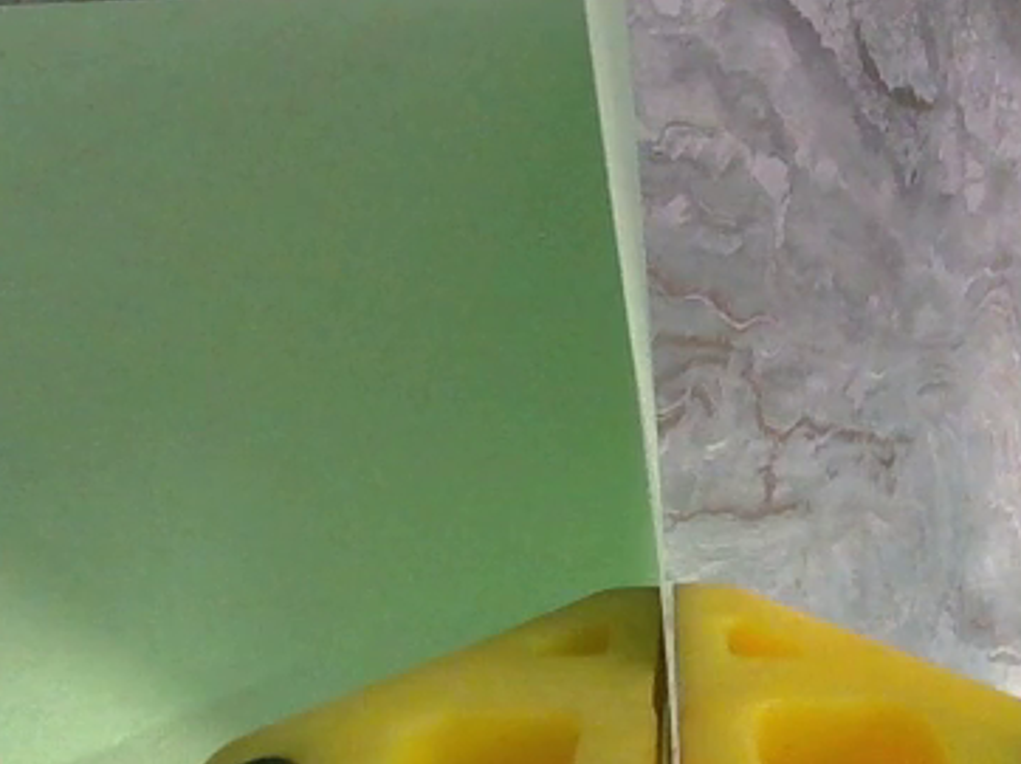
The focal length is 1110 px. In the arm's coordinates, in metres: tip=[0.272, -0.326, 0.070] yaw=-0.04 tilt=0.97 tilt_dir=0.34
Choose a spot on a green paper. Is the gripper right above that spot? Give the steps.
Green paper: pixel (269, 362)
Going straight down, the gripper lands at: (323, 517)
Error right in the image ≈ -0.005 m
Error up in the image ≈ 0.019 m
Image right, in the arm's axes = (cos(yaw), sin(yaw)) = (cos(-0.04), sin(-0.04)) = (0.999, -0.040)
Image up, in the arm's axes = (-sin(yaw), cos(yaw)) = (0.040, 0.999)
Move = error right × image right + error up × image up = -0.005 × (0.999, -0.040) + 0.019 × (0.040, 0.999) = (-0.004, 0.019) m
Target = tip + move = (0.272, -0.326) + (-0.004, 0.019) = (0.268, -0.307) m
Length of the move = √((-0.004)² + 0.019²) = 0.019 m
Lined up (within 0.02 m)? 0.019 < 0.02, so yes
